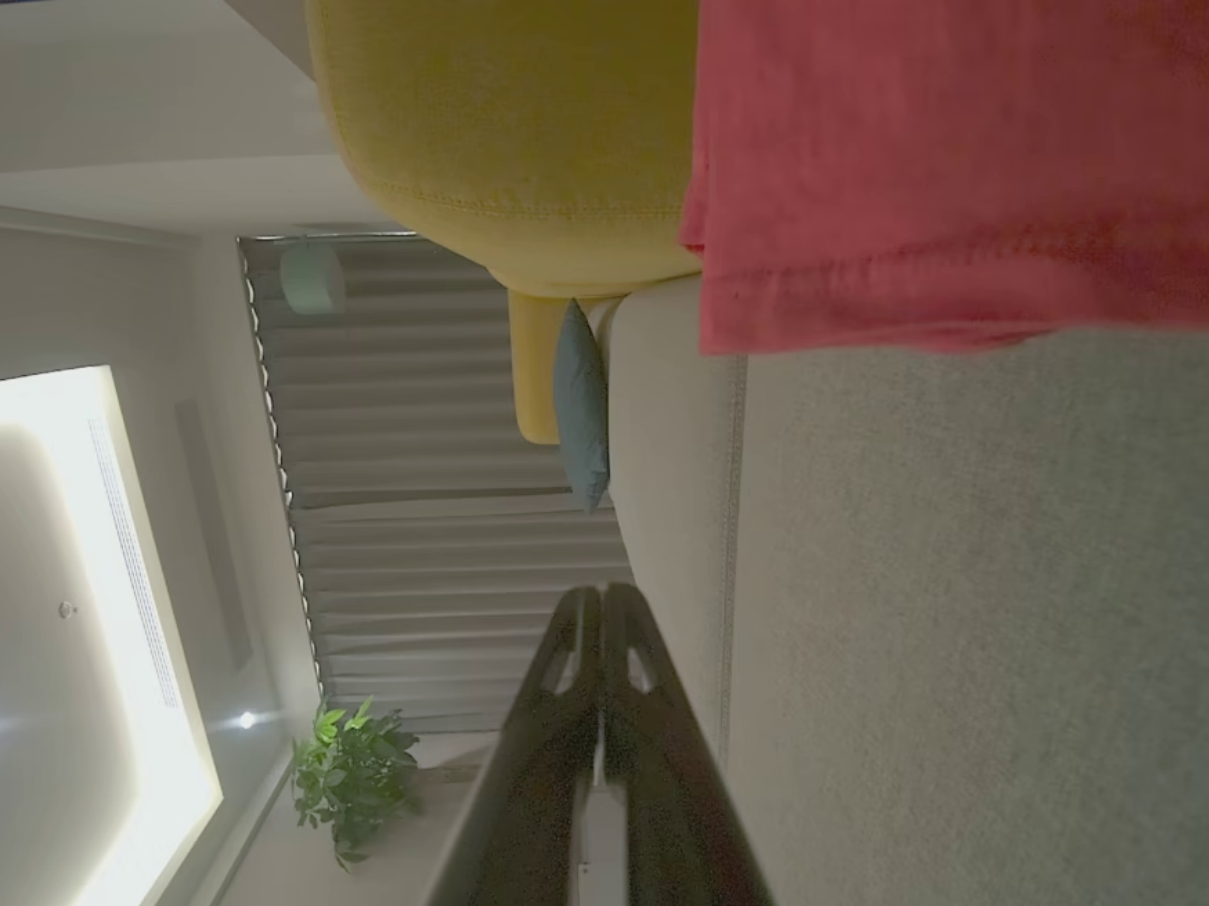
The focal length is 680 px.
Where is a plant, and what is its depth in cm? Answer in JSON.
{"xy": [352, 765], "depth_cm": 354.4}
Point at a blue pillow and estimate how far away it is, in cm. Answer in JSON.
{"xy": [578, 378], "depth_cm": 177.0}
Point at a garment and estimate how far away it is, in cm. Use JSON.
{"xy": [998, 170], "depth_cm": 9.3}
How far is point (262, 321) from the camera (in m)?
3.608
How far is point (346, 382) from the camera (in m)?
3.739
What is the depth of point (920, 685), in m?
0.211
